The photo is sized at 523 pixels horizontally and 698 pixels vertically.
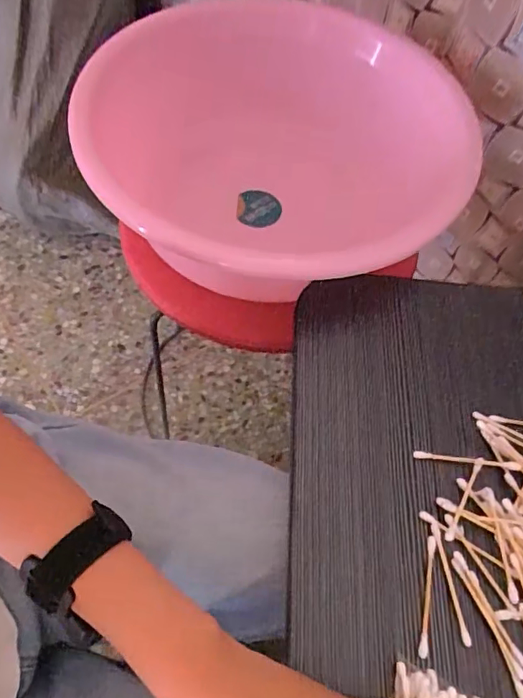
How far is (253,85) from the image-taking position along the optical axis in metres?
0.549

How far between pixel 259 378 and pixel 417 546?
625 millimetres

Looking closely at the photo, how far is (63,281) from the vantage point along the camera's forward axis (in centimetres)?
97.6

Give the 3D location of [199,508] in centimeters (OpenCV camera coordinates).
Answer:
(-4.5, 11.4, 34.8)

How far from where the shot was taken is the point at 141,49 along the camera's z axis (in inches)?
19.74

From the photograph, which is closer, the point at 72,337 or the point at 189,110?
the point at 189,110

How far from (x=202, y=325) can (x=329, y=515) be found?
211 millimetres

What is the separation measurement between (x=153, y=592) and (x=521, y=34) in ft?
1.806

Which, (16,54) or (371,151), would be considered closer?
(371,151)

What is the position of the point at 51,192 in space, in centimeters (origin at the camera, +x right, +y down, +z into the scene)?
(-37.5, -27.3, 89.1)

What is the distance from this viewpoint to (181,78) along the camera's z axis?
530mm

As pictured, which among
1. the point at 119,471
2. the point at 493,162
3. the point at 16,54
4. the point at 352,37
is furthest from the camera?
the point at 16,54

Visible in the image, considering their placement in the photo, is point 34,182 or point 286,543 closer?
point 286,543

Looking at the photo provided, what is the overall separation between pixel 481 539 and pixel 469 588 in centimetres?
3.6

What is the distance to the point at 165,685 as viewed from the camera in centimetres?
23.7

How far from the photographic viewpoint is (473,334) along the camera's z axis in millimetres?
465

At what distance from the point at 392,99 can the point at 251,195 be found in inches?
6.23

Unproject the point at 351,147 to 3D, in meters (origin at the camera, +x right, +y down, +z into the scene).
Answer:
(0.092, -0.210, 0.558)

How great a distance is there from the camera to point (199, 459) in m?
0.388

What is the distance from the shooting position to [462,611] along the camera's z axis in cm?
30.0

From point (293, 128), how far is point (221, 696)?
0.532 m

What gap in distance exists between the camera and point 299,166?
1.919 feet

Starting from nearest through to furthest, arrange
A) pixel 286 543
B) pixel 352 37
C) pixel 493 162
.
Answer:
pixel 286 543 → pixel 352 37 → pixel 493 162
